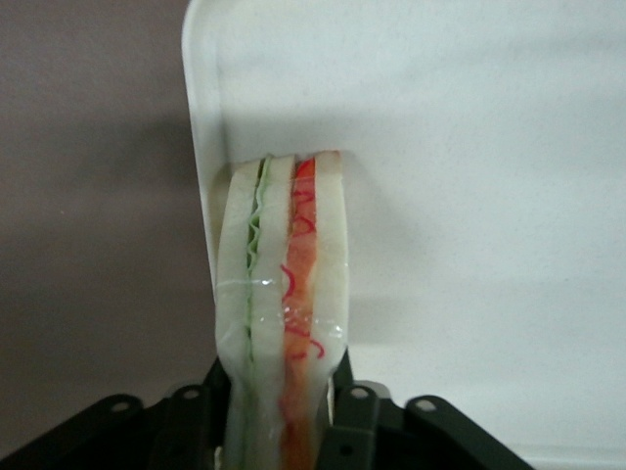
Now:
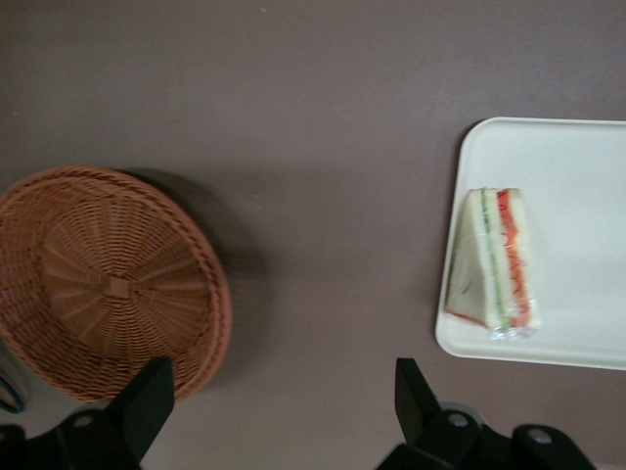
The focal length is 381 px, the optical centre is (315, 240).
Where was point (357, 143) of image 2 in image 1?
out of view
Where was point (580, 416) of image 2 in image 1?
out of view
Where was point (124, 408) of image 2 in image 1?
on the gripper
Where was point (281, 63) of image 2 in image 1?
out of view
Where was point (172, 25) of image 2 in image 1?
out of view
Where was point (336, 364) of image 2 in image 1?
out of view
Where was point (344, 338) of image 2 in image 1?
hidden
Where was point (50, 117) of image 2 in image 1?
out of view
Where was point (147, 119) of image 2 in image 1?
out of view
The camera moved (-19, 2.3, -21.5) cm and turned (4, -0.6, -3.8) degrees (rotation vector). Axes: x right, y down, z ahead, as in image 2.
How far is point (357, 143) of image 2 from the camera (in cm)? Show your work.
Match in image 1: out of view, so can't triangulate
Depth ≈ 39.3 cm
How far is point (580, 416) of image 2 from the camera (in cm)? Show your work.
Match in image 1: out of view, so can't triangulate
Depth ≈ 45.7 cm
